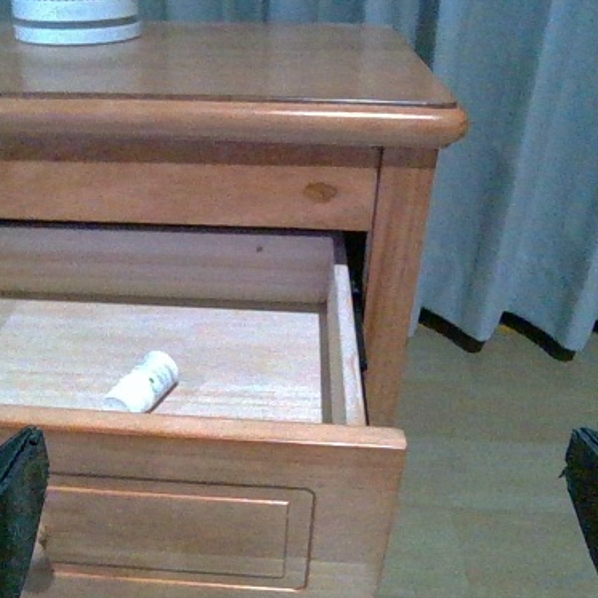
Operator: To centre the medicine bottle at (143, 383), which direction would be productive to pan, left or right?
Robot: left
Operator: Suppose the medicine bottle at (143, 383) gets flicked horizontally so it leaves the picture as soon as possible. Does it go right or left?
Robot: left
